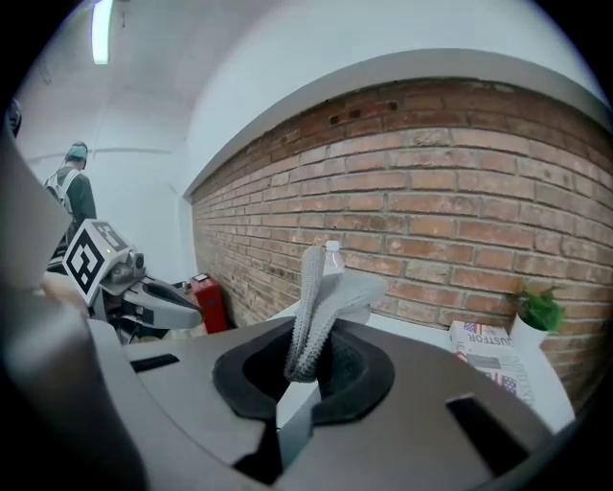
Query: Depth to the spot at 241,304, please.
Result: 1.002 m
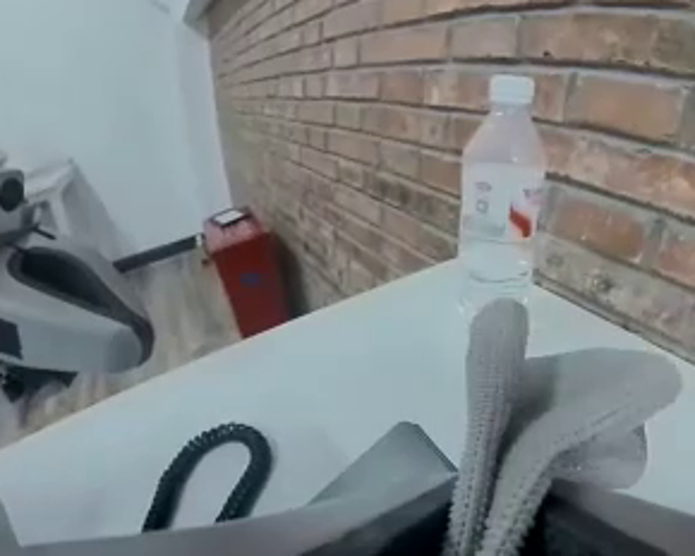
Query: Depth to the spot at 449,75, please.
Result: 0.429 m
